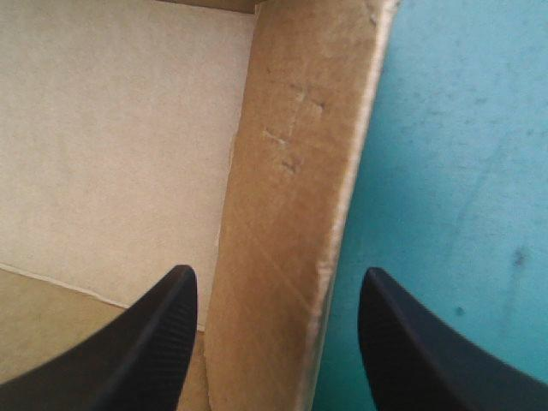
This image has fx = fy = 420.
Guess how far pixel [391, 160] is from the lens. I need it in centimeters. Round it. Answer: Roughly 21 centimeters.
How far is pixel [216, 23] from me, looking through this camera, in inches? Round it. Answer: Roughly 9 inches.
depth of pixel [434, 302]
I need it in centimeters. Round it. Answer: Roughly 21 centimeters.
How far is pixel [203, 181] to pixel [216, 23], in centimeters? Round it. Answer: Roughly 8 centimeters.
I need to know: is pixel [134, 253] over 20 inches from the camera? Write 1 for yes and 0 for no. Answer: 0
